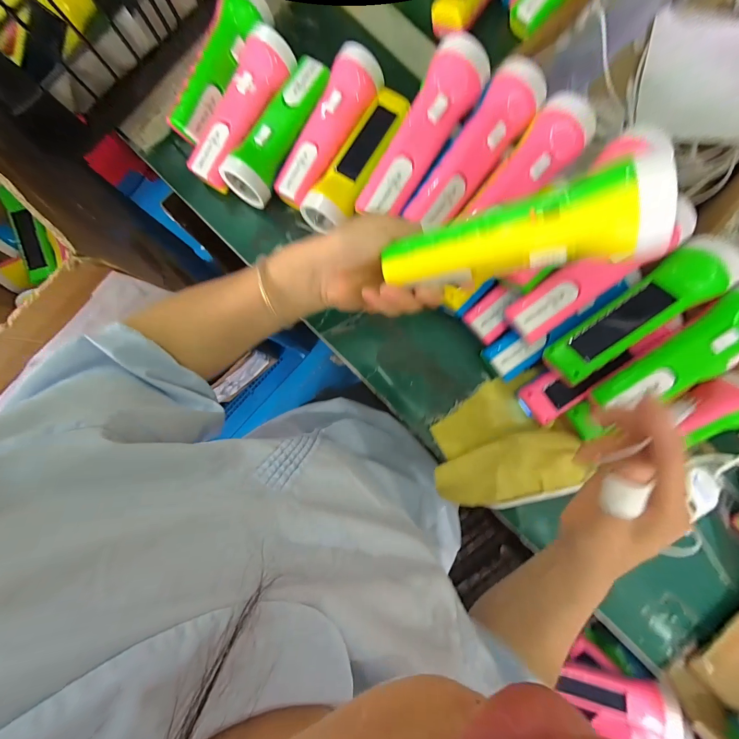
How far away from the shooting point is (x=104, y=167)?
1.007 m

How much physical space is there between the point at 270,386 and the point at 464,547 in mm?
754

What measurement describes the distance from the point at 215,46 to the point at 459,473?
52.0 cm

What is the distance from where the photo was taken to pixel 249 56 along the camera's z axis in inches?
12.96

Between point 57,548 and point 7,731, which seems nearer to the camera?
point 7,731

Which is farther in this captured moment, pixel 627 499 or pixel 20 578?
pixel 627 499

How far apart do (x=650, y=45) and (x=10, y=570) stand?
2.119 feet

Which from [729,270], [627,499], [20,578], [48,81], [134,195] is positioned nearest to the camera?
[20,578]

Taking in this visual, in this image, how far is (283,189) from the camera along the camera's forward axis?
0.341 metres

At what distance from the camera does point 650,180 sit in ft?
0.510

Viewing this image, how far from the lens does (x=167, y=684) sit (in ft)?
0.336

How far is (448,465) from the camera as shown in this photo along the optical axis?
346mm

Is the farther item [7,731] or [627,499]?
[627,499]

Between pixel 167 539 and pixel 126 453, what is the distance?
0.046 metres

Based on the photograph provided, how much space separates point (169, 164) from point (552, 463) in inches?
21.88

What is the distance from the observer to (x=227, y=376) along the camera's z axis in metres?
0.840

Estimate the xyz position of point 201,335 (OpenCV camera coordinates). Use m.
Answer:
(-0.145, -0.029, 0.274)

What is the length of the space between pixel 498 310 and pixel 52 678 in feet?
1.181

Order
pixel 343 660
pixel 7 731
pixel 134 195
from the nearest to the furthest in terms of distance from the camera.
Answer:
pixel 7 731 < pixel 343 660 < pixel 134 195

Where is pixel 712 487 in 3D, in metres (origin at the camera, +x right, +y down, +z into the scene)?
(0.354, 0.122, 0.328)

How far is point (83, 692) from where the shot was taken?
95 millimetres

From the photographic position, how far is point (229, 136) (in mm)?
339

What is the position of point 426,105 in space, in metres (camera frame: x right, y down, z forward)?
(0.050, -0.235, 0.283)
